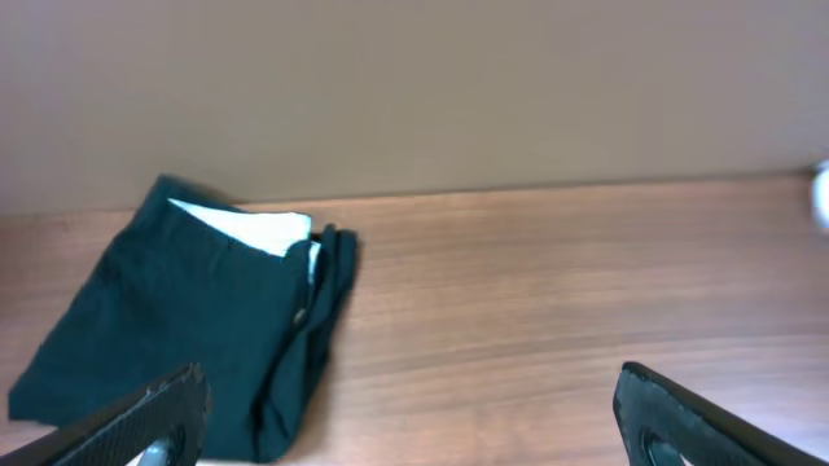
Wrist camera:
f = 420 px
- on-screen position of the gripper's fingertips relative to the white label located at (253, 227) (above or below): below
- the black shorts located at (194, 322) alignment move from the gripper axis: left 0.22 metres; down 0.19 metres
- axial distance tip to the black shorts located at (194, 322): 0.27 metres
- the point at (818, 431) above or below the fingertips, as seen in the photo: below
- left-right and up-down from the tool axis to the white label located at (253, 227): left 0.19 metres; down 0.14 metres
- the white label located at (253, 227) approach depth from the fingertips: 0.37 metres
